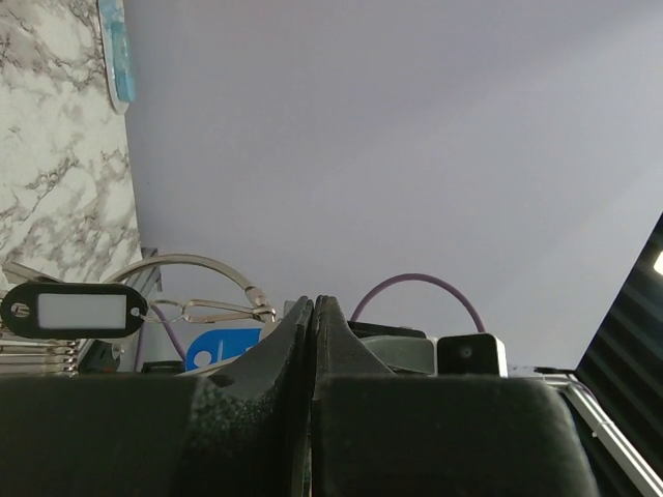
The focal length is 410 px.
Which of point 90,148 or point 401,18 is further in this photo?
point 401,18

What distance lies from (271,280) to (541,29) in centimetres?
59.2

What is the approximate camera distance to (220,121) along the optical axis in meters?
0.625

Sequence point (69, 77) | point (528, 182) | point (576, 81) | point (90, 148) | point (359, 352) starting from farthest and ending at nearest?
point (528, 182)
point (576, 81)
point (90, 148)
point (69, 77)
point (359, 352)

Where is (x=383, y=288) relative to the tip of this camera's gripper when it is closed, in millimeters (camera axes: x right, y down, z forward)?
(101, 48, 640)

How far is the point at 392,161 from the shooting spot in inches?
26.34

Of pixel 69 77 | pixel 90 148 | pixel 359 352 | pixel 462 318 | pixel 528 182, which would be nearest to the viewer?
pixel 359 352

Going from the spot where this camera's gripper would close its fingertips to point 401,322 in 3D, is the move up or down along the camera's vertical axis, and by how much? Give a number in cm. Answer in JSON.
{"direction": "down", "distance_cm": 12.2}

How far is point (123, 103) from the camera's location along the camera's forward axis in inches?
21.67

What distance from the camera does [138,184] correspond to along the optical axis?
659 mm

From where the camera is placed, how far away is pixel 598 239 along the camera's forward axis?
0.762 m

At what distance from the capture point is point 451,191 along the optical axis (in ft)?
2.291

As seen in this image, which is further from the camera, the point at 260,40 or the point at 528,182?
the point at 528,182

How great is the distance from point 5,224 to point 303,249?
0.456 m

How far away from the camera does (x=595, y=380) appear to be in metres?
2.126

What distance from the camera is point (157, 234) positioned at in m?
0.705

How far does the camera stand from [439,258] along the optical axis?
2.500 feet

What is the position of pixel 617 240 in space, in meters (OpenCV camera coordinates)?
(0.537, -0.025, 0.764)

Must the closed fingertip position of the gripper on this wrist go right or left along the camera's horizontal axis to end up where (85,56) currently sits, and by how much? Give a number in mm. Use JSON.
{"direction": "left", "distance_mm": 275}

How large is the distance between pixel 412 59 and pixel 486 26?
11.3 centimetres

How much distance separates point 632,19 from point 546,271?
428 millimetres

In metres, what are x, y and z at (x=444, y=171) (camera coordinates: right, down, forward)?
(0.184, -0.139, 0.681)

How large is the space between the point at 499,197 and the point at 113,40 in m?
0.627

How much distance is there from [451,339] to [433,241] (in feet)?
1.584

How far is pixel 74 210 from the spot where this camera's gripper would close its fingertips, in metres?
0.414

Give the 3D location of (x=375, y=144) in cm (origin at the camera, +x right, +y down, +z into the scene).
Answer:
(6.5, -17.7, 65.5)
